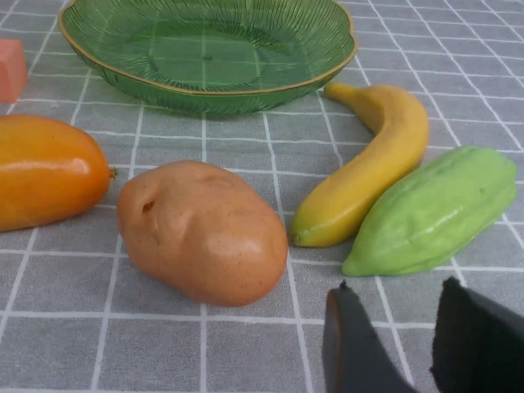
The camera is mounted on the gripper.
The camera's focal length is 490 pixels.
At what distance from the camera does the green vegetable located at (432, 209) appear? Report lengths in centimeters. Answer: 25.9 cm.
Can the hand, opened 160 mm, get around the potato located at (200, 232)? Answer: Yes.
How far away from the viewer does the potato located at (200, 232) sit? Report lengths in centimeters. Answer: 21.9 cm.
